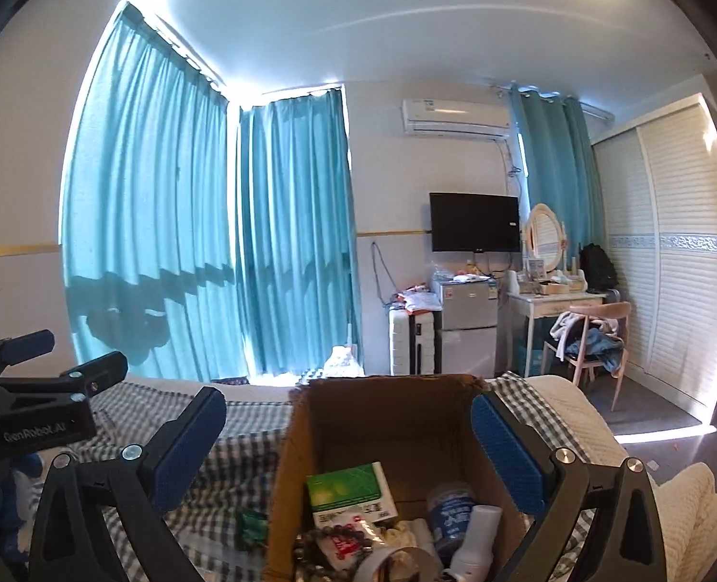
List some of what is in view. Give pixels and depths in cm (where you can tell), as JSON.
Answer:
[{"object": "chair", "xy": [604, 311]}, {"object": "green box", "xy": [348, 486], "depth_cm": 28.1}, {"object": "open cardboard box", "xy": [398, 419], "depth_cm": 37.3}, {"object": "tape roll", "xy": [393, 575]}, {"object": "blue-labelled bottle", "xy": [448, 508], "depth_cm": 25.9}, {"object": "white quilt", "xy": [585, 443], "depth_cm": 34.3}]

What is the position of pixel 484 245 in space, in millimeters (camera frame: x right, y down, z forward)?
(941, -343, 2065)

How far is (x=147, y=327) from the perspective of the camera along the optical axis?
107.3 centimetres

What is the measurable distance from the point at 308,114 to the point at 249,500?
255.7 centimetres

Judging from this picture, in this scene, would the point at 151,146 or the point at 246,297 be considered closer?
the point at 151,146

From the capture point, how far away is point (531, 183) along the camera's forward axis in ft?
6.526

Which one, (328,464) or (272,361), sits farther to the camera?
(272,361)

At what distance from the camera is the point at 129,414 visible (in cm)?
45.3

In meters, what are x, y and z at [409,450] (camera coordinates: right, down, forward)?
(0.076, 0.233, 0.386)

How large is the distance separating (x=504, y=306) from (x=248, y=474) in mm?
2133

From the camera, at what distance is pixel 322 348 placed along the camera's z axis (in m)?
2.349

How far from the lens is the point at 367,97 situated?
80.84 inches

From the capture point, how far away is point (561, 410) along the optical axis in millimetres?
444

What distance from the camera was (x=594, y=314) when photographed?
3.977 ft

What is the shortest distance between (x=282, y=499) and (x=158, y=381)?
0.592 metres

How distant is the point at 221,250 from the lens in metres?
1.985

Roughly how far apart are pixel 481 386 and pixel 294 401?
8.84 inches

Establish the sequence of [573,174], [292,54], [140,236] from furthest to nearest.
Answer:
[573,174] > [292,54] > [140,236]
